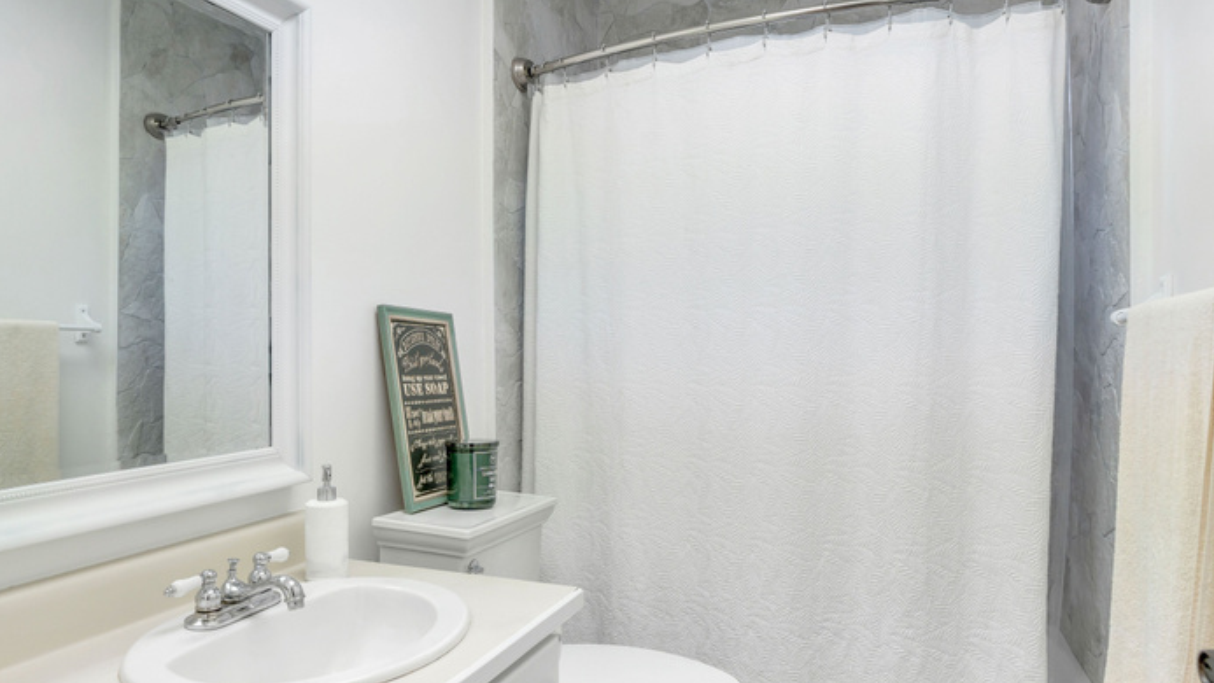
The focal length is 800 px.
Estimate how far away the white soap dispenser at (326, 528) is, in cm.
133.4
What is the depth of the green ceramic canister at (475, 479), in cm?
174.2
